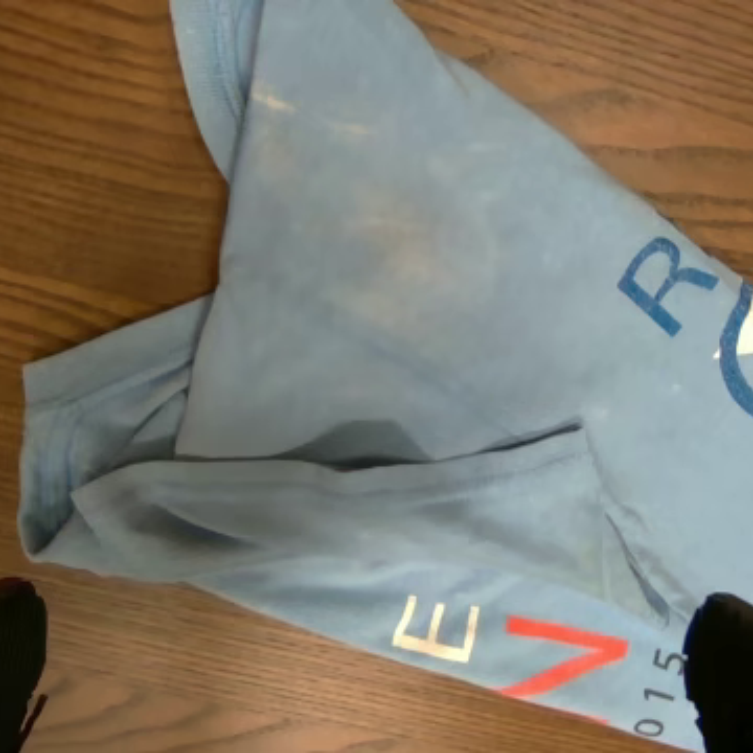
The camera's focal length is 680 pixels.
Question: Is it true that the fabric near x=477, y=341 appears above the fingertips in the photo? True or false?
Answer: True.

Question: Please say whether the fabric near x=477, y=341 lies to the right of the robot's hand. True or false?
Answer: True.

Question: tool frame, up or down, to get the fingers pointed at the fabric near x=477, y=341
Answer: Down.

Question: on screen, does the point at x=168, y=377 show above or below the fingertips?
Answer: Above.

